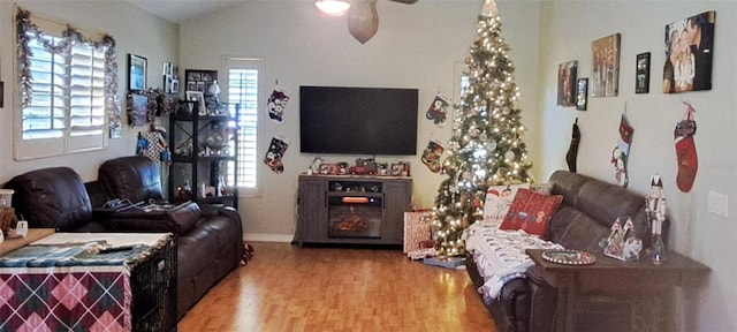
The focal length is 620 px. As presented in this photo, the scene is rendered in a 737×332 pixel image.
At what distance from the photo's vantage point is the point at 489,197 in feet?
18.8

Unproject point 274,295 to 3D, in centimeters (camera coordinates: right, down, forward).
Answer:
(-78, 108, 516)

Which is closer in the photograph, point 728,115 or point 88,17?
point 728,115

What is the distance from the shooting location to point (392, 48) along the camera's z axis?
7.20m

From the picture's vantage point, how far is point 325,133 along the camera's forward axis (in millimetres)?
7207

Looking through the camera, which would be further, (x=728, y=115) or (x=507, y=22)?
(x=507, y=22)

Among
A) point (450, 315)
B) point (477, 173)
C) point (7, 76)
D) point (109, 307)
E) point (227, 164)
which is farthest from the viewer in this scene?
point (227, 164)

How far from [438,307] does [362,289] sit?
762mm

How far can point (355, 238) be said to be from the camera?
7.02 meters

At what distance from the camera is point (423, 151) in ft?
23.9

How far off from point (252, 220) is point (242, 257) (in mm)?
1279

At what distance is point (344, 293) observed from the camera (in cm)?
528

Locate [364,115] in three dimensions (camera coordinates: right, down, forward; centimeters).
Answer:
(-5, -58, 714)

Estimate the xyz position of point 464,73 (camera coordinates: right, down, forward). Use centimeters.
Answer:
(110, -106, 708)

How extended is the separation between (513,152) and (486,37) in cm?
118

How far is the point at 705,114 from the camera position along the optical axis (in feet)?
11.4

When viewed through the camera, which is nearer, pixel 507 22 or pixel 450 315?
pixel 450 315

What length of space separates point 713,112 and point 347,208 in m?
4.26

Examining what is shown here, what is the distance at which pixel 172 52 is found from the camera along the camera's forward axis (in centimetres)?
706

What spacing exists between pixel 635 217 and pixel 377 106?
3759 millimetres

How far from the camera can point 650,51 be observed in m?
4.27

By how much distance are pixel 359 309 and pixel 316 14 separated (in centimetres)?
379

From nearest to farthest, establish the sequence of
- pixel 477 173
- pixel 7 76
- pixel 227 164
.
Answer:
pixel 7 76
pixel 477 173
pixel 227 164
